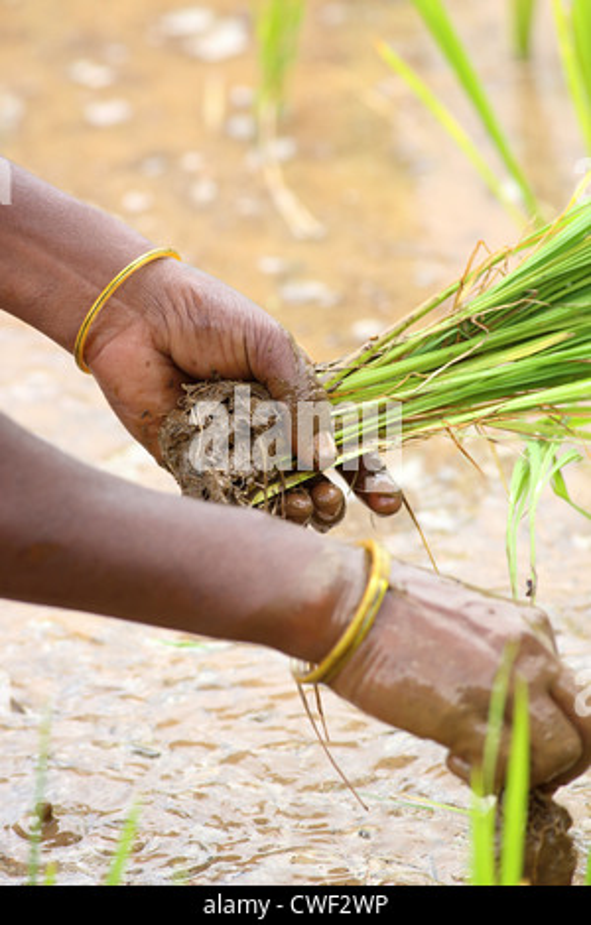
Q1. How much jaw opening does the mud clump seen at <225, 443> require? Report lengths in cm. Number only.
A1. 6.2

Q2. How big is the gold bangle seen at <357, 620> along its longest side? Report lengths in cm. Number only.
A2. 5.9

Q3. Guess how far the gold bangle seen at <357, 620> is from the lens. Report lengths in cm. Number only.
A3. 82.6

